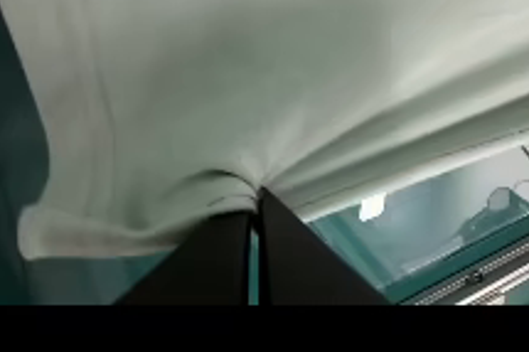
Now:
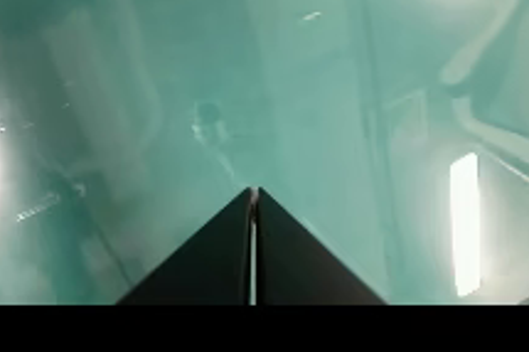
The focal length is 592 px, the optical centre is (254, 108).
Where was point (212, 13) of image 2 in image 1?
out of view
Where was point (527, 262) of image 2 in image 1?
out of view
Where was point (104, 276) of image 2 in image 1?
out of view
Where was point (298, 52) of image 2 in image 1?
out of view
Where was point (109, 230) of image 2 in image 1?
out of view
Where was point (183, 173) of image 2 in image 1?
out of view
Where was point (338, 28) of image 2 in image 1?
out of view
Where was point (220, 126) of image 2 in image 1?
out of view
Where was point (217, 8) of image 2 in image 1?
out of view
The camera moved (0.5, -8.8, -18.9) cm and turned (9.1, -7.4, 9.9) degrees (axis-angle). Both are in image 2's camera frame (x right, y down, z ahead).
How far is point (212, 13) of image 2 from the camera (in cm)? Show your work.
Match in image 1: out of view, so can't triangulate
Depth ≈ 31.3 cm
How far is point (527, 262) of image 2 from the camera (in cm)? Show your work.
Match in image 1: out of view, so can't triangulate
Depth ≈ 52.6 cm
